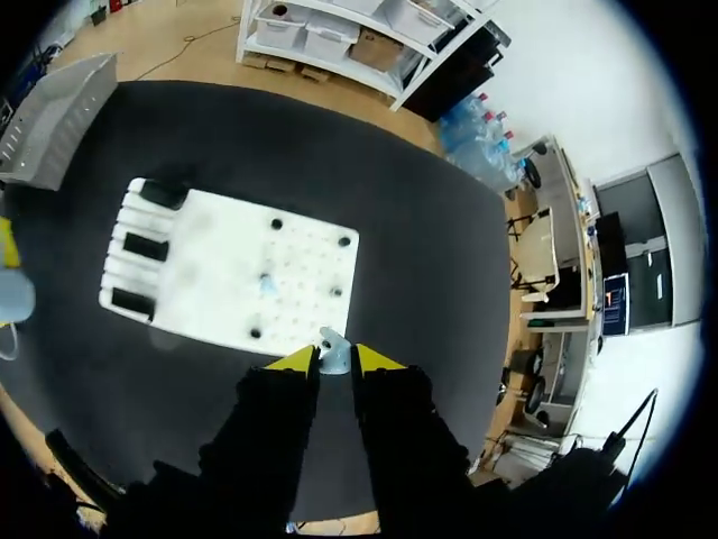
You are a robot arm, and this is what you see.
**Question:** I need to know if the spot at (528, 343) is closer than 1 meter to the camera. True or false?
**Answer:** False.

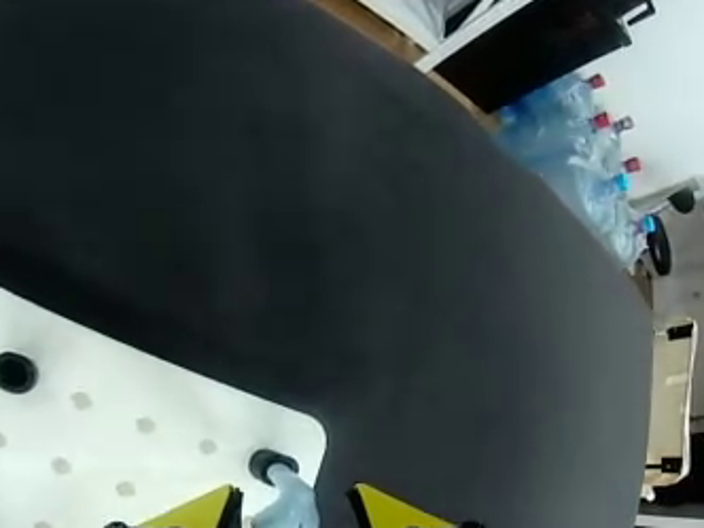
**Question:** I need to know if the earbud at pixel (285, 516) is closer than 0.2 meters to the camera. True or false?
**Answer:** True.

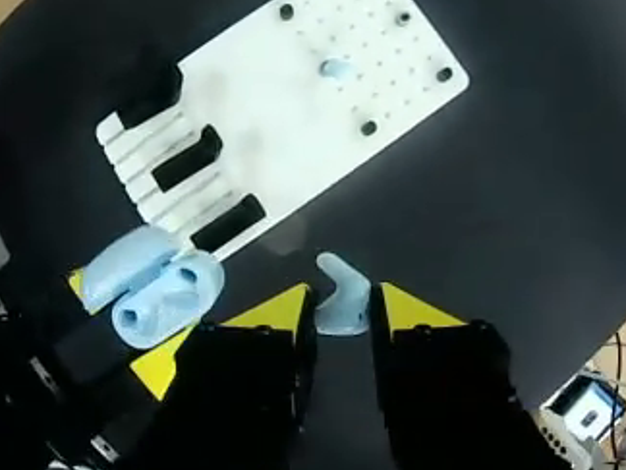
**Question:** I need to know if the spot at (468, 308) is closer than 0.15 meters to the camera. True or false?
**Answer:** False.

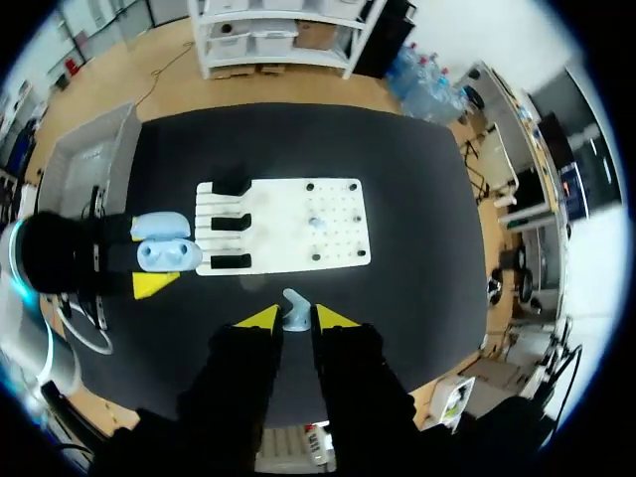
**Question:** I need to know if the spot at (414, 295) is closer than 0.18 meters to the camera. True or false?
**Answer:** False.

